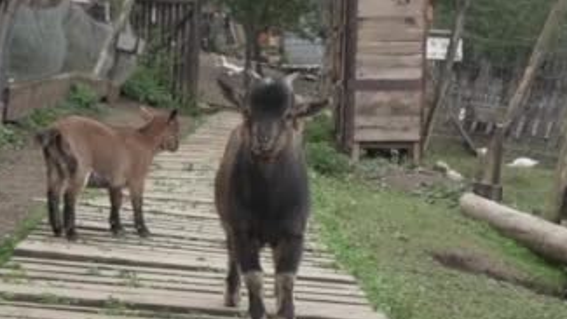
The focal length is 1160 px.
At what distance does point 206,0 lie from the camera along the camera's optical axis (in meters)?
24.9

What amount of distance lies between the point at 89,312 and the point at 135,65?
16047 mm

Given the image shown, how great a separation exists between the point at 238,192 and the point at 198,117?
1560cm

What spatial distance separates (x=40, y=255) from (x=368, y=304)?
2091 mm

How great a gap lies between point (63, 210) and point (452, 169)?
42.4 ft

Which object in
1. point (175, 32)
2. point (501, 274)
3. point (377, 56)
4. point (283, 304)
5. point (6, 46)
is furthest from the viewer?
point (175, 32)

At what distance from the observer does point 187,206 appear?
10650 mm

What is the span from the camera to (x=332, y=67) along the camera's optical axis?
21.2 m

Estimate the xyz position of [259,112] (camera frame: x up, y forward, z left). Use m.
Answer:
(0.23, 5.68, 0.12)

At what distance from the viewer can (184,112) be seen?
2187 centimetres

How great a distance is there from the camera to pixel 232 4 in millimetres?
24692

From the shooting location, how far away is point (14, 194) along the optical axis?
10360 mm

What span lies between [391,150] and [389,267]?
9975mm

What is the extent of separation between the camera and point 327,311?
6.68 metres

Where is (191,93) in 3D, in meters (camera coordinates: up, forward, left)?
(1.30, 22.77, 1.81)

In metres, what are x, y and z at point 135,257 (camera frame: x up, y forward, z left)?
(-0.65, 7.65, 0.98)

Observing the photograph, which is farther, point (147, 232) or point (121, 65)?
point (121, 65)

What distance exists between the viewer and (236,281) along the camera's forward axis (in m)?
6.66

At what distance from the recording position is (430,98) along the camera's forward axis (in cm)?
2133

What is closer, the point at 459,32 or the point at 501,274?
the point at 501,274

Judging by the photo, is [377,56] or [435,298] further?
[377,56]

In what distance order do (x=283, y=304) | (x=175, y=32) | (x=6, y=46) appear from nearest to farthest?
1. (x=283, y=304)
2. (x=6, y=46)
3. (x=175, y=32)

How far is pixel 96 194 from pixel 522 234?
4.50 metres
